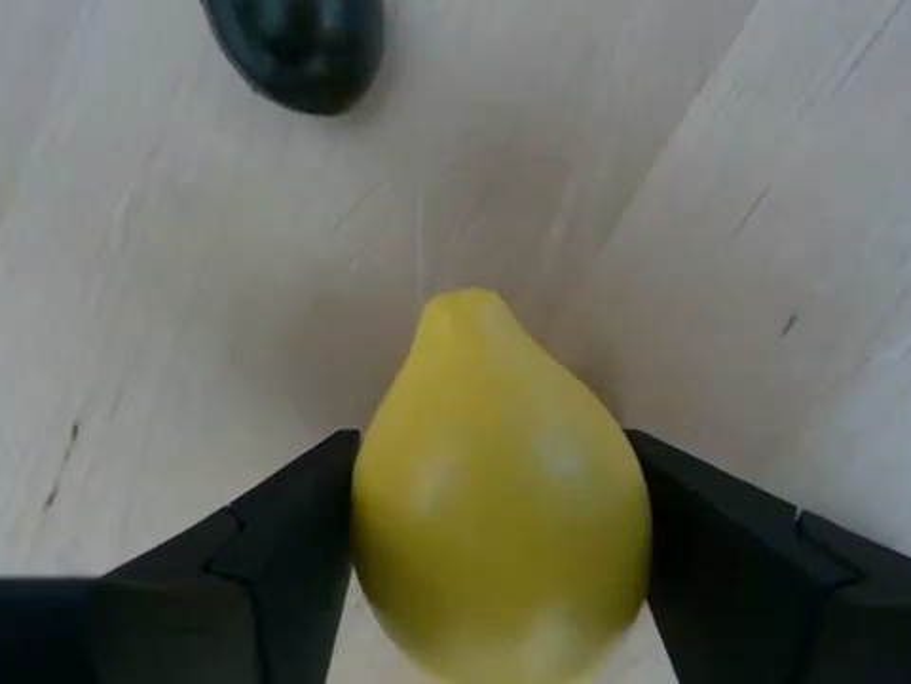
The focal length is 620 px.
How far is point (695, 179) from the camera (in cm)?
9.8
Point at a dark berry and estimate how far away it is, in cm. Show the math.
Location: (298, 48)
Edges: (226, 57), (380, 57)
Size in the image = 380 - 226 = 154 px
True size ≈ 2.2 cm
Depth = focal length × true size / size in the image = 620 × 2.2 / 154 = 8.9 cm
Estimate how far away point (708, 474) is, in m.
0.084
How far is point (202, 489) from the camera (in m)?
0.112
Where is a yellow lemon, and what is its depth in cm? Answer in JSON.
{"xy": [500, 483], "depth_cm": 7.5}
